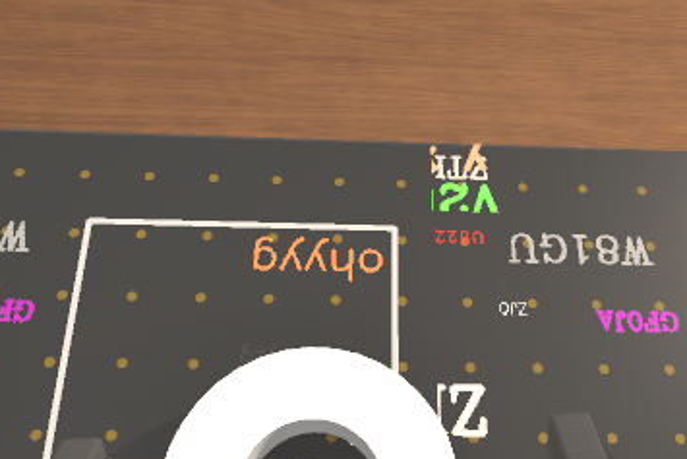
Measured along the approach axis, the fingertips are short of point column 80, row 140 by 11.2 centimetres.
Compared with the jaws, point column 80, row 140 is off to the left.
